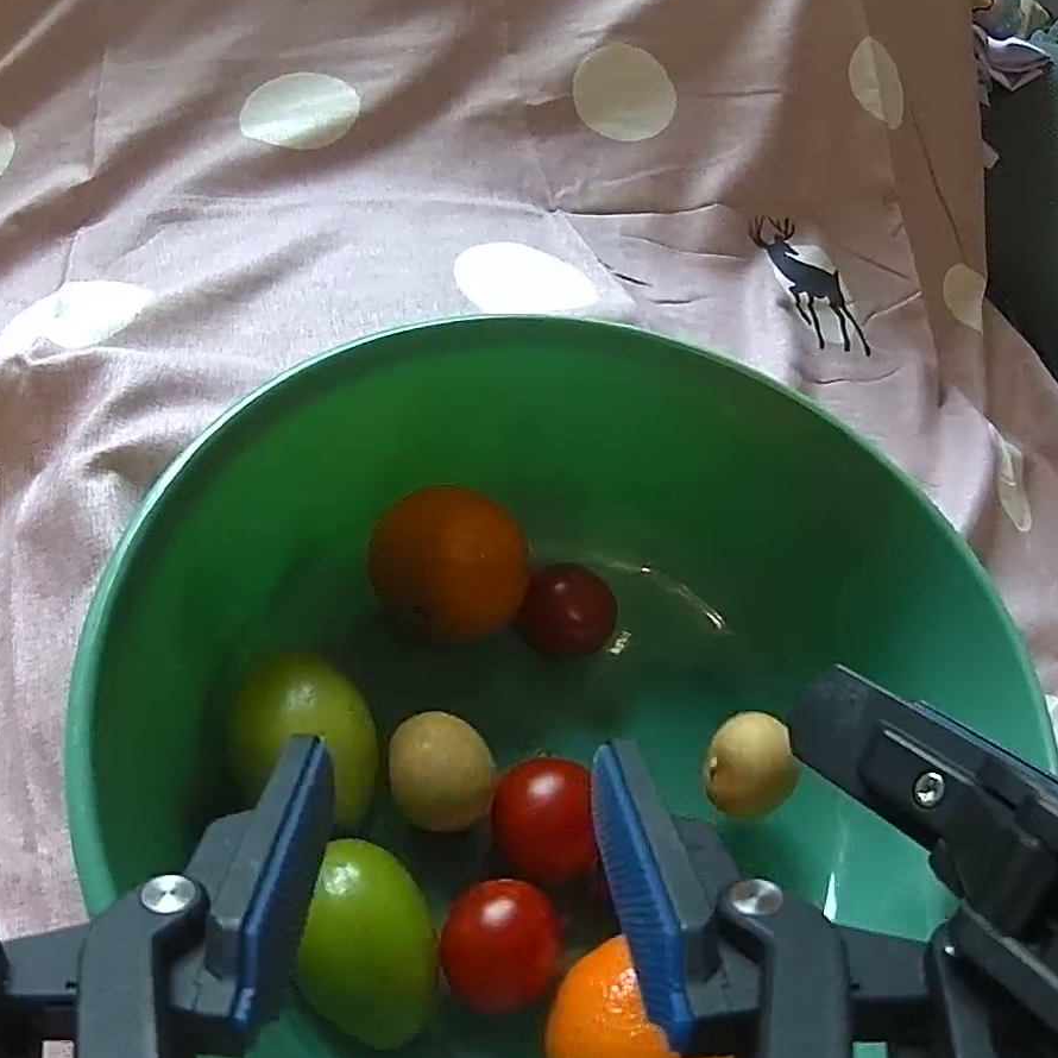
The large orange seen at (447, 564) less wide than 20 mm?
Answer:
no
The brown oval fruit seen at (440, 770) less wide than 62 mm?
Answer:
yes
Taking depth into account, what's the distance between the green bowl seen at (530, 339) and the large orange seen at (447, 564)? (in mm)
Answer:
About 60 mm apart.
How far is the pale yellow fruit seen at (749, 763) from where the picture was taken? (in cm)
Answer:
15.7 cm.
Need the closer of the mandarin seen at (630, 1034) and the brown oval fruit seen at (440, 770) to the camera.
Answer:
The mandarin is closer to the camera.
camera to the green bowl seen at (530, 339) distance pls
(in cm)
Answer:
Around 17.7 cm.
